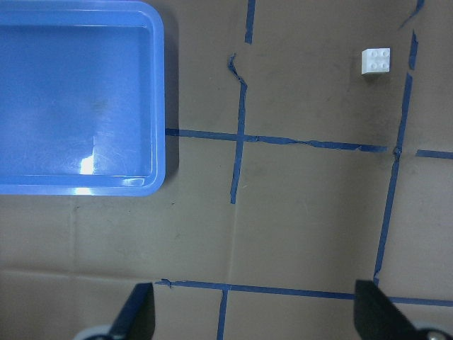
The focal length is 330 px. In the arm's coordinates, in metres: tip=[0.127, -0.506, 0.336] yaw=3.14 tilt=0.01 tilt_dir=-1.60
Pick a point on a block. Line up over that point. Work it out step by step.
Block: at (375, 58)
Spot straight below the gripper: (236, 186)
Gap right in the picture ≈ 0.193 m
Gap up in the picture ≈ 0.177 m
Picture right, in the arm's axes = (cos(yaw), sin(yaw)) = (cos(3.14), sin(3.14)) = (-1.000, 0.002)
Picture up, in the arm's axes = (-sin(yaw), cos(yaw)) = (-0.002, -1.000)
Move = gap right * picture right + gap up * picture up = 0.193 * (-1.000, 0.002) + 0.177 * (-0.002, -1.000) = (-0.193, -0.177) m
Goal = tip + move = (0.127, -0.506) + (-0.193, -0.177) = (-0.066, -0.683) m
Length of the move = sqrt((-0.193)^2 + (-0.177)^2) = 0.262 m
Lined up before the move (within 0.02 m)? 0.262 >= 0.02, so no
